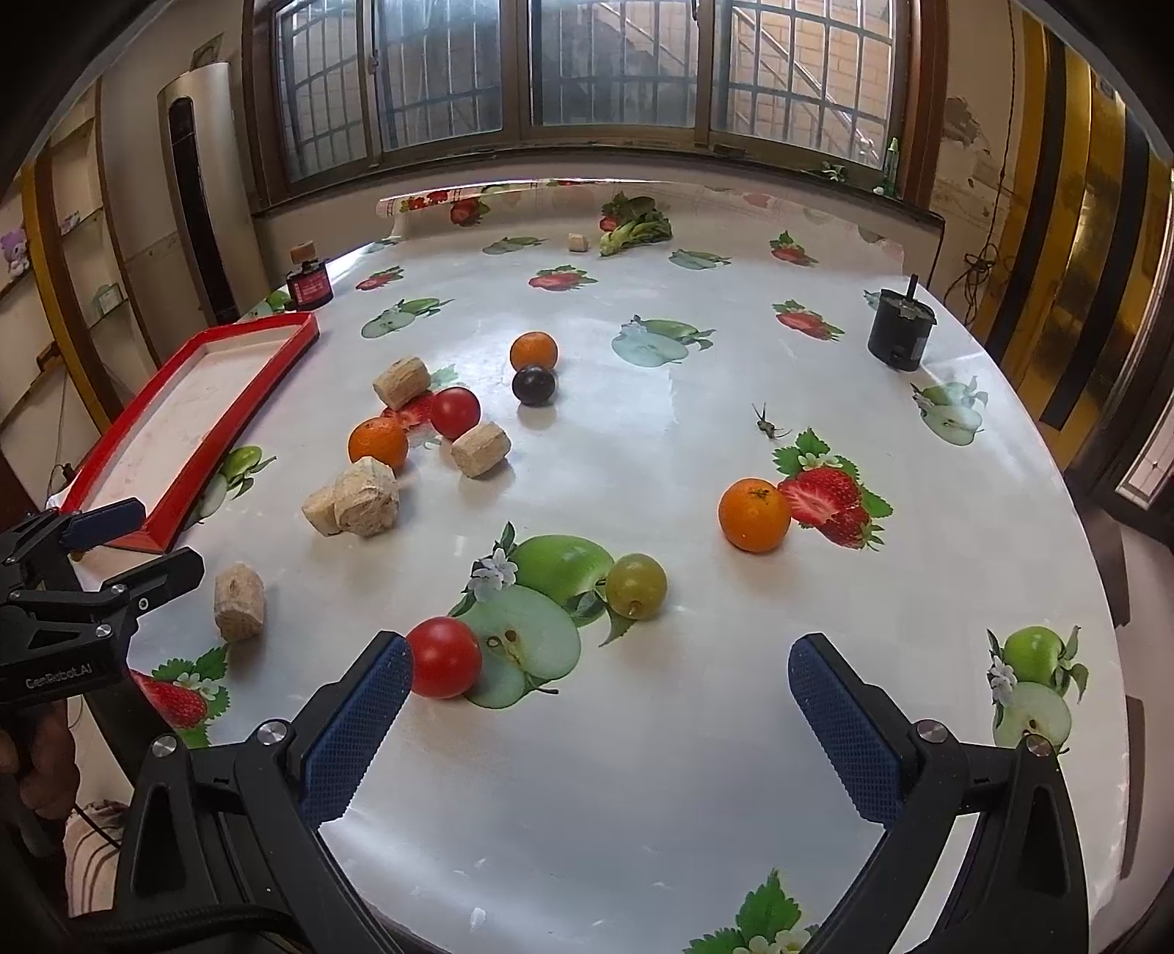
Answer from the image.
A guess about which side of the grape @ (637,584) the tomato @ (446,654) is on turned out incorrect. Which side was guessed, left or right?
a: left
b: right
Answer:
b
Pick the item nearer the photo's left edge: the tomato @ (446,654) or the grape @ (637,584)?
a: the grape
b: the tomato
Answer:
b
